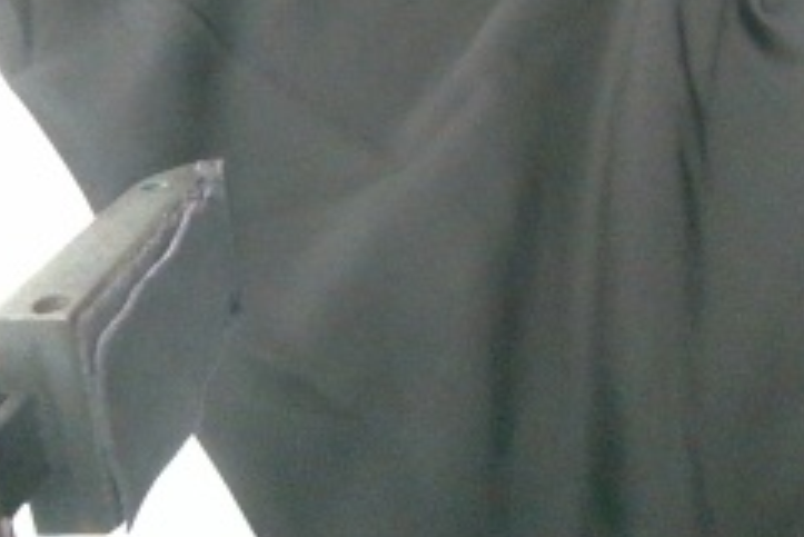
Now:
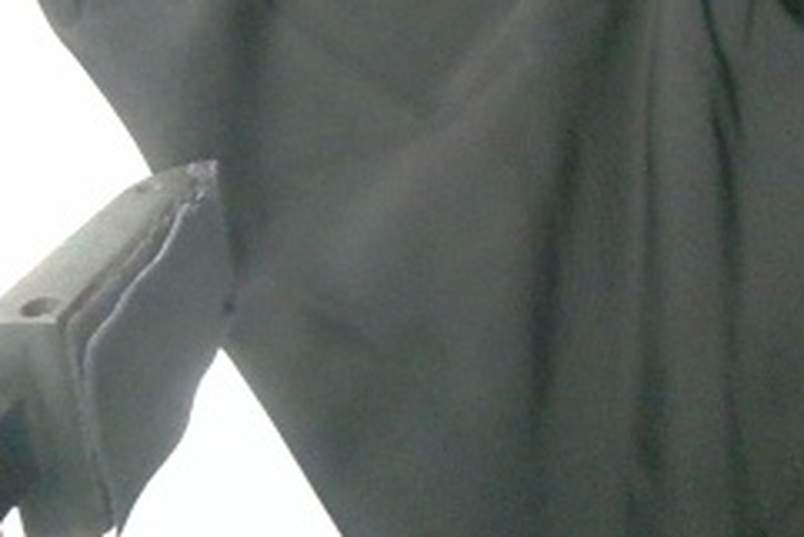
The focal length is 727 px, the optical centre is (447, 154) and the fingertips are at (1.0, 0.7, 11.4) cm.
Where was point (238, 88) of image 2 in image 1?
[191, 136]
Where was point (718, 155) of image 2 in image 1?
[682, 189]
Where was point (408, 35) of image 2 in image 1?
[366, 73]
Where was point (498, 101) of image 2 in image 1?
[458, 138]
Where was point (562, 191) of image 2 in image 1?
[522, 230]
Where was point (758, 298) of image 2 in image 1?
[722, 329]
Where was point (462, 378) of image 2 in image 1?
[420, 431]
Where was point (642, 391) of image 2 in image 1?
[602, 434]
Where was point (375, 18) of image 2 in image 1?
[333, 57]
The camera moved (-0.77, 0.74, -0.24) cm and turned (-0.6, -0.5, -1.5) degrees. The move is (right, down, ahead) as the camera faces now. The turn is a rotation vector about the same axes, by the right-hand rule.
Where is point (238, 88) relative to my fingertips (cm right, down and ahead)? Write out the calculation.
Same point in image 1: (191, 136)
Lens distortion: small
Without the rotation = (191, 136) rotated by (0.6, 0.5, 1.5) degrees = (199, 122)
Parallax in x = 199 - 238 = -39 px
Pixels from centre = 199 - 447 = -248 px
Depth = (focal length * move right - pixels from centre * move ahead) / parallax = (727 * (-0.77) - (-248) * (-0.24)) / (-39) = (-559.79 - 59.52) / (-39) = -619.31 / (-39) = 15.9 cm
Right of the camera = (x - centre x) * depth / focal length = (238 - 447) * 15.9 / 727 = -4.6 cm
Down from the camera = (y - centre y) * depth / focal length = (88 - 154) * 15.9 / 727 = -1.4 cm
From the fingertips = (right, down, depth) - fingertips = (-4.6, -1.4, 15.9) - (1.0, 0.7, 11.4) = (-5.6, -2.1, 4.5) cm
If I closed now, would that point be between the fingertips? no
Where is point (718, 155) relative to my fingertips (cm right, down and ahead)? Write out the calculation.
Same point in image 1: (682, 189)
Lens distortion: small
Without the rotation = (682, 189) rotated by (0.6, 0.5, 1.5) degrees = (688, 188)
Parallax in y = 188 - 155 = 33 px
Pixels from centre = 188 - 154 = 34 px
Depth = (focal length * move down - pixels from centre * move ahead) / parallax = (727 * 0.74 - 34 * (-0.24)) / 33 = (537.98 - (-8.16)) / 33 = 546.14 / 33 = 16.5 cm
Right of the camera = (x - centre x) * depth / focal length = (718 - 447) * 16.5 / 727 = 6.2 cm
Down from the camera = (y - centre y) * depth / focal length = (155 - 154) * 16.5 / 727 = 0.0 cm
From the fingertips = (right, down, depth) - fingertips = (6.2, 0.0, 16.5) - (1.0, 0.7, 11.4) = (5.2, -0.7, 5.1) cm
If I closed now, would that point be between the fingertips? no
